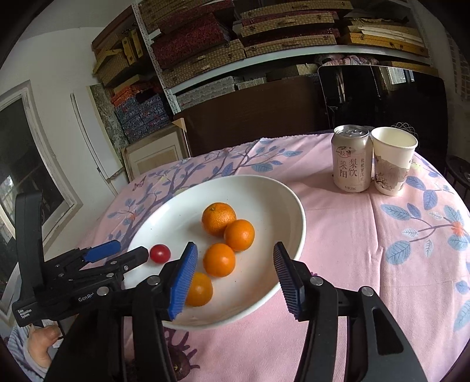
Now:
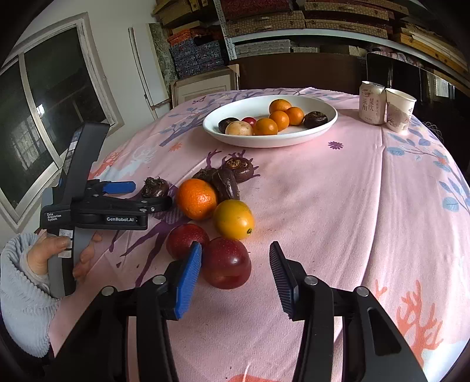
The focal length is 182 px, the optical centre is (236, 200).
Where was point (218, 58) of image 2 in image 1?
[162, 113]
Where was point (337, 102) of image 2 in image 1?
[299, 159]
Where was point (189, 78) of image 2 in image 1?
[137, 142]
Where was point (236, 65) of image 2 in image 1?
[181, 119]
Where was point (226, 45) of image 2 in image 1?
[167, 98]
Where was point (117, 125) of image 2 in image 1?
[76, 205]
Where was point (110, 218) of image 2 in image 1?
moved
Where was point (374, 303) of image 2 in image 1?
on the gripper
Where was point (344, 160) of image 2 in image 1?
hidden
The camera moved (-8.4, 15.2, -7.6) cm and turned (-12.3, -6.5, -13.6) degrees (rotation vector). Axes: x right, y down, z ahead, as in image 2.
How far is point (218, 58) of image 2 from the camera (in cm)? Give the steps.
In image 1: (162, 113)
Lens distortion: too large to triangulate
Estimated depth: about 109.1 cm
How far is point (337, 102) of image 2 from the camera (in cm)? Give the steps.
In image 1: (299, 159)
Lens distortion: too large to triangulate
Estimated depth: about 38.2 cm
